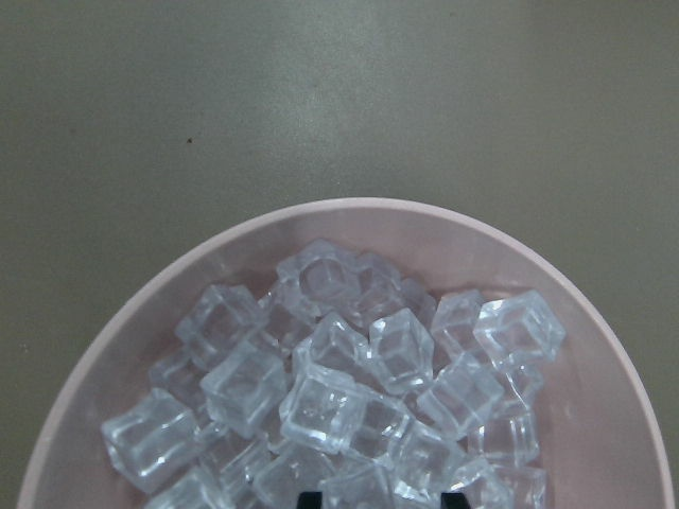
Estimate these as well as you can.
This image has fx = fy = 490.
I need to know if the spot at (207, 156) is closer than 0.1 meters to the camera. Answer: Nope
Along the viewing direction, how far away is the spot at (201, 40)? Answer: That's 0.26 meters.
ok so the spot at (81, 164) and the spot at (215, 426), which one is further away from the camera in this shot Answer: That would be the spot at (81, 164).
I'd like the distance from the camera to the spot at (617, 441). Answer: 0.18 meters from the camera.
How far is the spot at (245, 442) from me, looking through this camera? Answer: 0.18 meters from the camera.
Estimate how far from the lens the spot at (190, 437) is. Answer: About 0.17 meters from the camera.
